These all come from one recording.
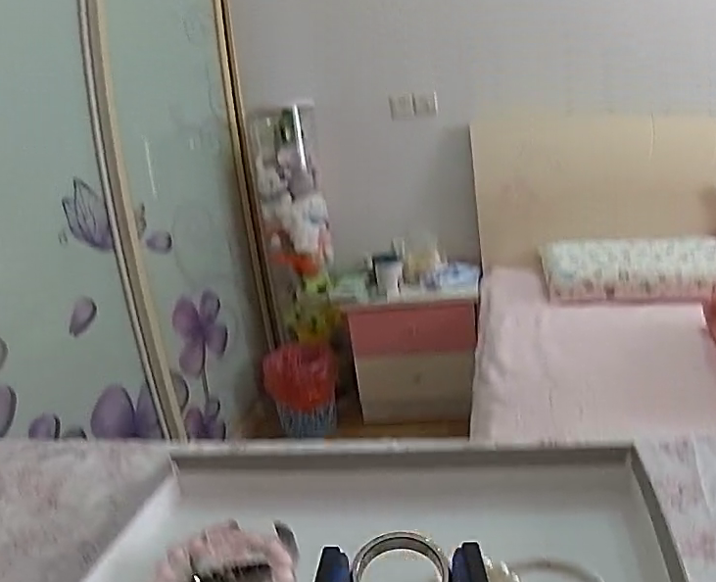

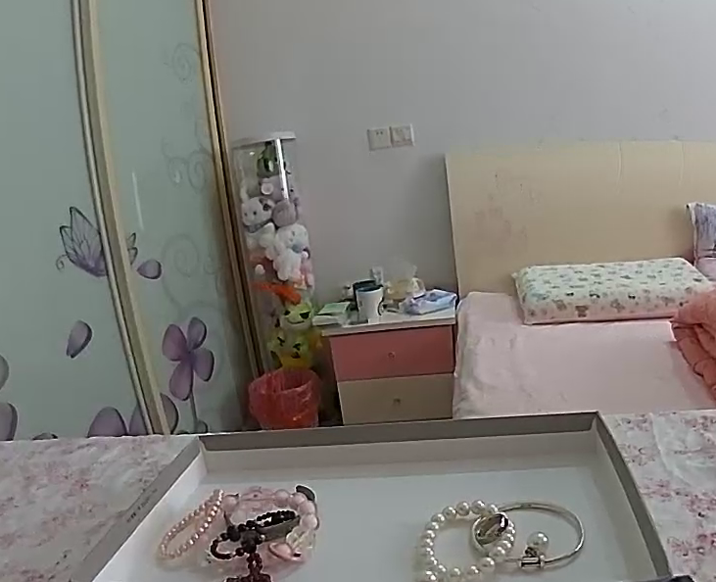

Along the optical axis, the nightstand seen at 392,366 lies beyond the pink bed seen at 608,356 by 63 centimetres.
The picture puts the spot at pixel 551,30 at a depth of 216 centimetres.
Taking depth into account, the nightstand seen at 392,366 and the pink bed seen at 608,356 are 84 centimetres apart.
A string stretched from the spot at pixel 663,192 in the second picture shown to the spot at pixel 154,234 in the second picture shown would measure 184 centimetres.
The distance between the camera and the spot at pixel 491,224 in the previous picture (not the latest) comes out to 219 centimetres.
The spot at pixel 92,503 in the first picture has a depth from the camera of 44 centimetres.
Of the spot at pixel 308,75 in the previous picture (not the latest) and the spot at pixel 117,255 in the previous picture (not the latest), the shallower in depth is the spot at pixel 117,255 in the previous picture (not the latest).
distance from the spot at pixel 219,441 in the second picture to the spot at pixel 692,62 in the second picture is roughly 239 centimetres
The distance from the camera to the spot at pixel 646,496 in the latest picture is 36 centimetres.
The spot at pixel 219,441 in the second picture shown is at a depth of 49 centimetres.
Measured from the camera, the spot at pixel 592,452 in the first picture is 35 centimetres away.
